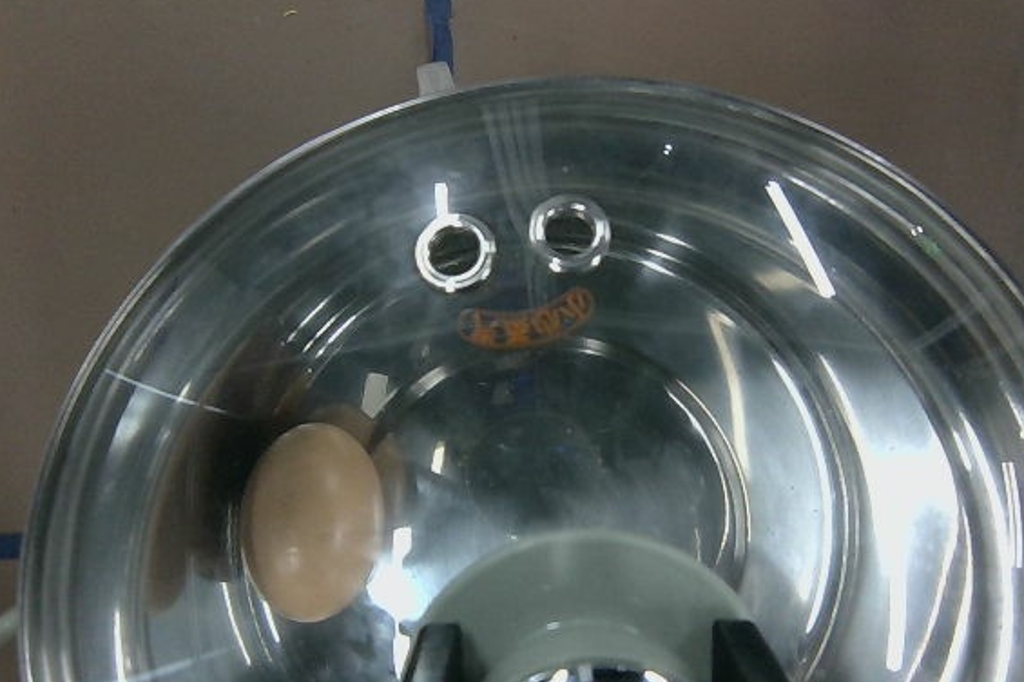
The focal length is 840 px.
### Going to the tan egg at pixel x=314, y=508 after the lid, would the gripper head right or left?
left

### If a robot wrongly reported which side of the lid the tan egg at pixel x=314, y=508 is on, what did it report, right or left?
right

